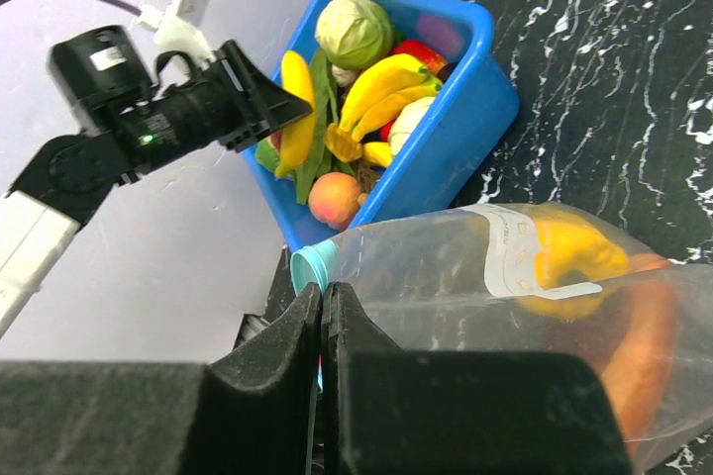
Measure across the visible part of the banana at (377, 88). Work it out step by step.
Real size: about 3.9 cm
Edges: (365, 71), (384, 98)
Size in the image = sqrt((384 - 365)^2 + (98 - 71)^2) = 33 px
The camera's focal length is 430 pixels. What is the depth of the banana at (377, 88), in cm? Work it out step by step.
Depth = focal length * real size / size in the image = 430 * 3.9 / 33 = 50.8 cm
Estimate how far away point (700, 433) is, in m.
0.282
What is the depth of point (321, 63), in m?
0.632
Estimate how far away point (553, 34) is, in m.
0.454
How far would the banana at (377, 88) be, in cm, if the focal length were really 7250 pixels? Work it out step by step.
Depth = focal length * real size / size in the image = 7250 * 3.9 / 33 = 856.8 cm
